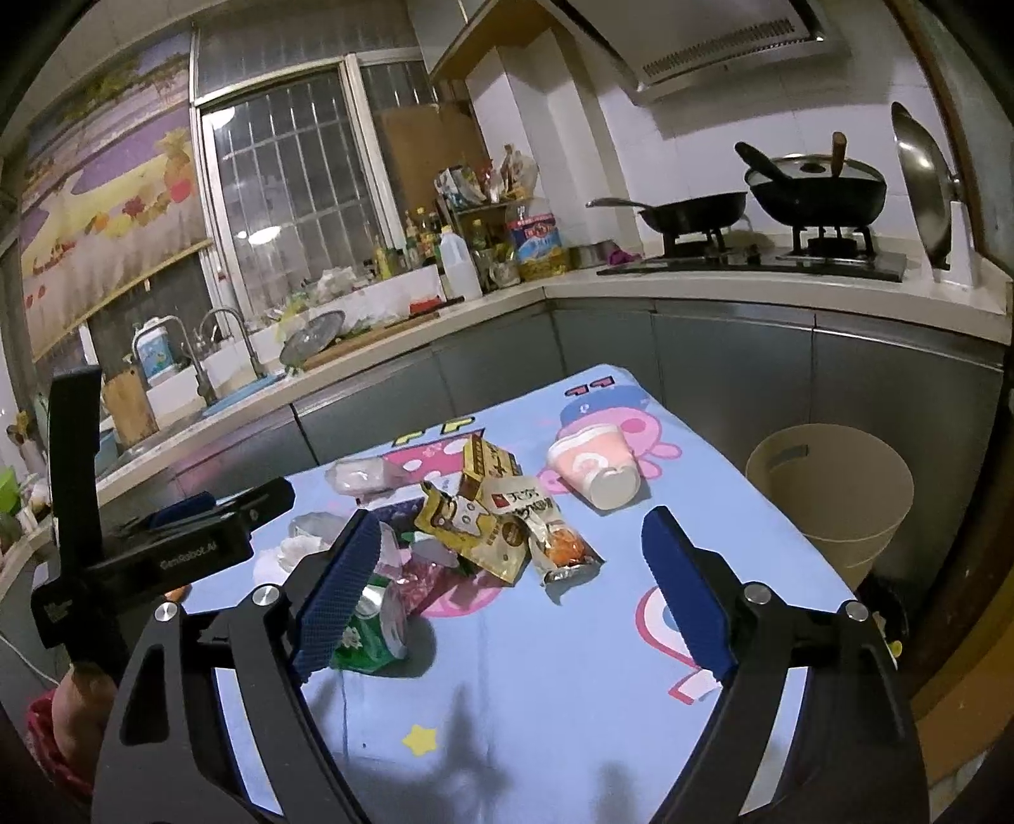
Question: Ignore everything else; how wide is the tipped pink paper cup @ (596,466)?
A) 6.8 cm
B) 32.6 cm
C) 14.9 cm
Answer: A

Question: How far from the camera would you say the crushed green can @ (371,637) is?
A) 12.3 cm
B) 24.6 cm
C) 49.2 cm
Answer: B

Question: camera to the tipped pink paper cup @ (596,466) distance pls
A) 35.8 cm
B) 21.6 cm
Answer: A

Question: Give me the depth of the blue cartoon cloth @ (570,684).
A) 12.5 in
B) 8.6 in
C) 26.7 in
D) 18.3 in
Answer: B

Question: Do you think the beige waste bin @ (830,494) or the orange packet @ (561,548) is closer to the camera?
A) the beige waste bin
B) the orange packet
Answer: B

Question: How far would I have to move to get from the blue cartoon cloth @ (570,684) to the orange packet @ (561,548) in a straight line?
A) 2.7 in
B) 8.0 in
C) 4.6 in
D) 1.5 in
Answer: C

